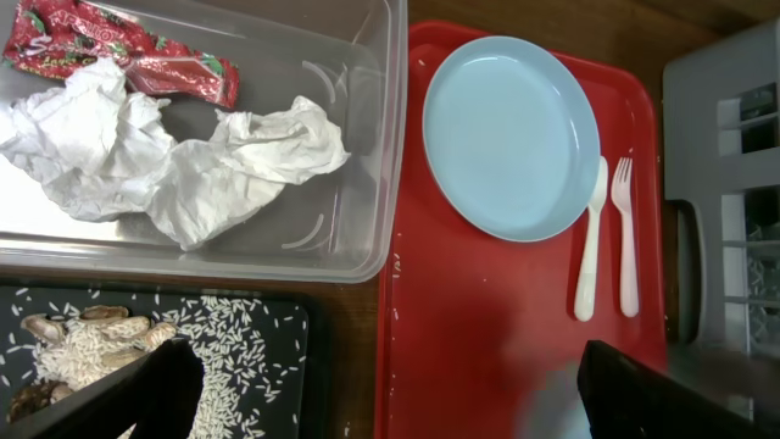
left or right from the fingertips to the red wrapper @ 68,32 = Left.
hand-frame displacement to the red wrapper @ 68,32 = 8.0 inches left; 2.8 inches up; 8.0 inches forward.
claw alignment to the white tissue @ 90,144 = 7.2 inches left; 0.4 inches up.
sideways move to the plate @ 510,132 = 4.3 inches right.
